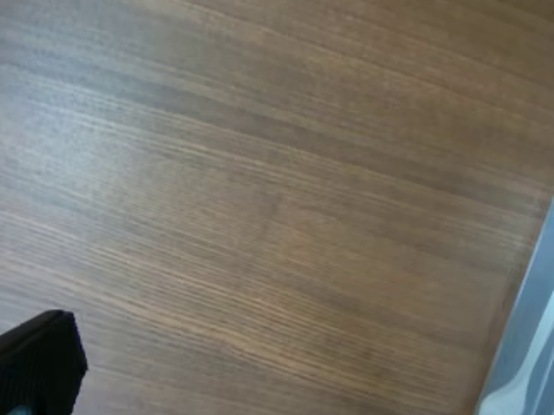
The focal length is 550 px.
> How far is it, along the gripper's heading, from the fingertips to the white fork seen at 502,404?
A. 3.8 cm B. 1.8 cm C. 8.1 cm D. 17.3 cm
D
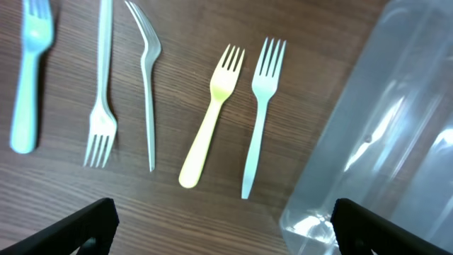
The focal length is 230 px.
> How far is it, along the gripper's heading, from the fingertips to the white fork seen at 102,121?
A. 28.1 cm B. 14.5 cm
B
